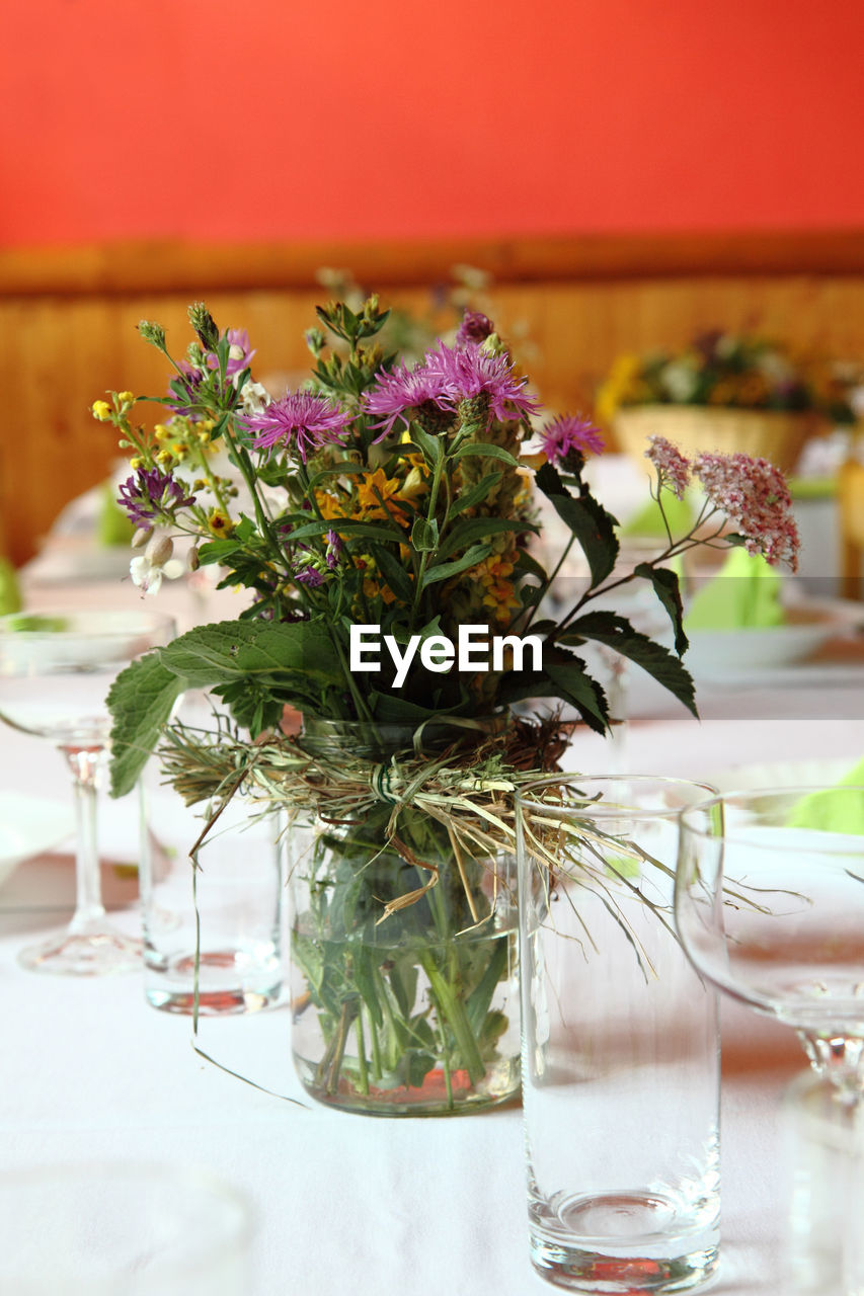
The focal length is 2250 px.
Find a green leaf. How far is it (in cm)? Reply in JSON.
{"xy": [209, 670], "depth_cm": 80.4}
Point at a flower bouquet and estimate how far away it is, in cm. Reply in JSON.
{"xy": [386, 666], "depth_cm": 80.0}
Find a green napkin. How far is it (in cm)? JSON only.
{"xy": [737, 596], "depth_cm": 158.6}
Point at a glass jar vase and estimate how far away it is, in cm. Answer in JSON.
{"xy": [401, 952], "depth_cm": 79.8}
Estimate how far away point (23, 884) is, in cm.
107.8
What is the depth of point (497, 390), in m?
0.745
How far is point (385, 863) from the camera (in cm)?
79.9
